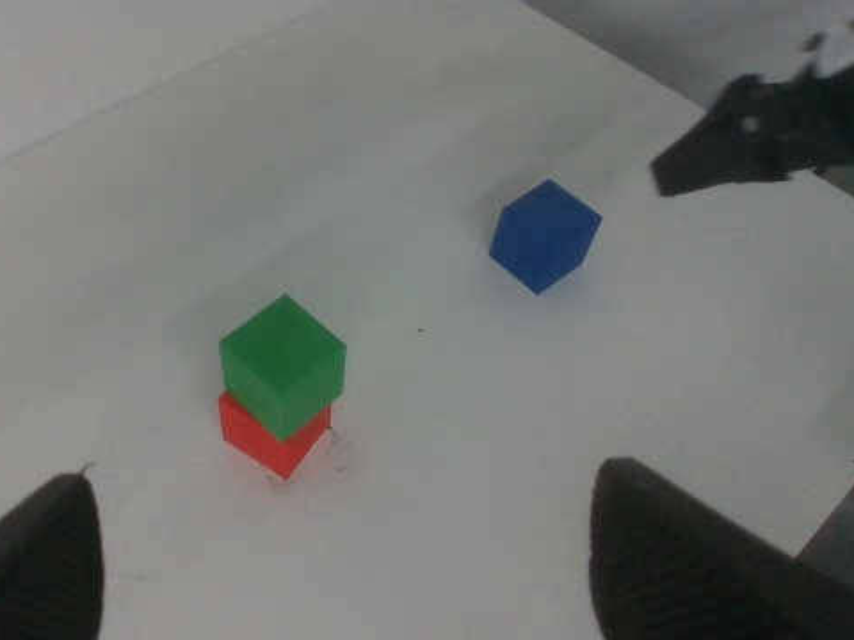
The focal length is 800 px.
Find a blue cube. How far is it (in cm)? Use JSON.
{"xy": [545, 230], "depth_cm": 54.7}
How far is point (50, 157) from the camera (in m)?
0.664
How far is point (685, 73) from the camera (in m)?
0.856
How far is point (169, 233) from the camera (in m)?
0.616
